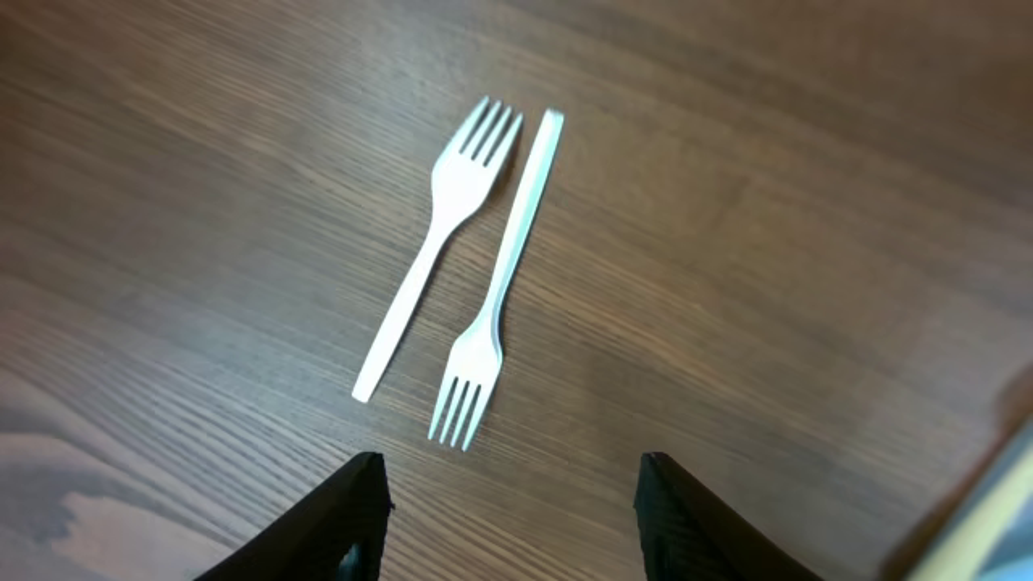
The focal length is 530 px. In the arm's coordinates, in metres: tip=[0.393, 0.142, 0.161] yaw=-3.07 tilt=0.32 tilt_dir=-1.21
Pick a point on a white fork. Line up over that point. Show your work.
White fork: at (478, 150)
Spot straight below the gripper: (547, 307)
Gap right in the image ≈ -0.032 m
Gap up in the image ≈ 0.075 m
Image right, in the arm's axes = (cos(yaw), sin(yaw)) = (cos(-3.07), sin(-3.07)) = (-0.997, -0.072)
Image up, in the arm's axes = (-sin(yaw), cos(yaw)) = (0.072, -0.997)
Move = gap right · image right + gap up · image up = -0.032 · (-0.997, -0.072) + 0.075 · (0.072, -0.997) = (0.037, -0.072) m
Target = tip + move = (0.393, 0.142) + (0.037, -0.072) = (0.430, 0.070) m
Length of the move = √(0.037² + (-0.072)²) = 0.081 m
Lined up before the move (within 0.02 m)? 0.081 ≥ 0.02, so no
